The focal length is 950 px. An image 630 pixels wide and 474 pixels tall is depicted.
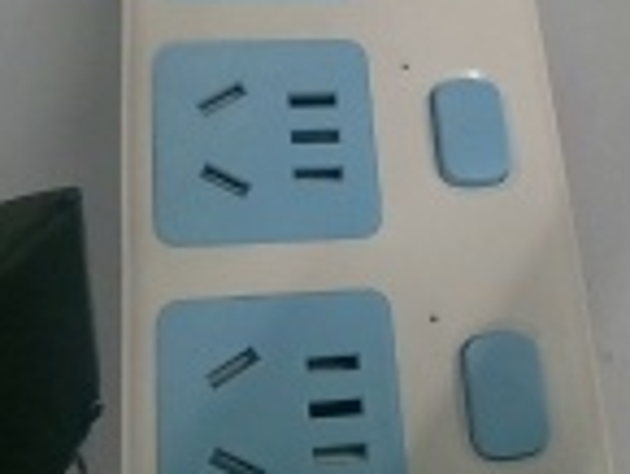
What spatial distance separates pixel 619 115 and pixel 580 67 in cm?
1.3

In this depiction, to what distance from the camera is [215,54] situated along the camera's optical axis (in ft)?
0.511

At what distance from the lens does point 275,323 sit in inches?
5.65

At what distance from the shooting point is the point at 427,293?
0.480ft

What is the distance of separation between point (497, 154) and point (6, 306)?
92 mm

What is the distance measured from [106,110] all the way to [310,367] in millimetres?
71

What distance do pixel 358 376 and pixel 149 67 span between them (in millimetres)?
60

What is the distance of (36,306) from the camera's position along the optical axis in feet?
0.282

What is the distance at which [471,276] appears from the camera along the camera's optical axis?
148 mm

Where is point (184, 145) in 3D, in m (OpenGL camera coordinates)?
(-0.020, 0.015, -0.151)

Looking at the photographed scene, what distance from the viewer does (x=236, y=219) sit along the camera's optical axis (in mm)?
148

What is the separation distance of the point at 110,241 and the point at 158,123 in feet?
0.106

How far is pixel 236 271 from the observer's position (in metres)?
0.146

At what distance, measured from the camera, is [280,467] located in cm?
13.8

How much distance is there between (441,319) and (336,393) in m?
0.019

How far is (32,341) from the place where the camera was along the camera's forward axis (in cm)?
8.6

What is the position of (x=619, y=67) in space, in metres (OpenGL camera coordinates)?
(0.065, 0.036, -0.193)

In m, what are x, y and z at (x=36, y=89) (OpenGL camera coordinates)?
(-0.052, 0.028, -0.183)
